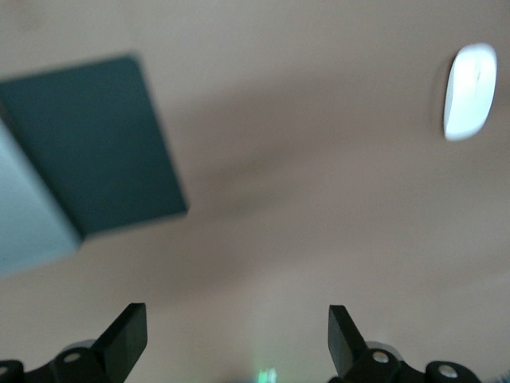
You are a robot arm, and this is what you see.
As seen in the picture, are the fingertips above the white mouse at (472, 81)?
no
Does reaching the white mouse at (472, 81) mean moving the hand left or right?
right
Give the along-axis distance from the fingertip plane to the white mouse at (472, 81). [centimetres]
approximately 23.3 cm
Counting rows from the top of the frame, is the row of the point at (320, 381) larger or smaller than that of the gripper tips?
larger
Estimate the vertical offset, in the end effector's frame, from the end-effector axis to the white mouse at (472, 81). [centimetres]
18.3 cm up
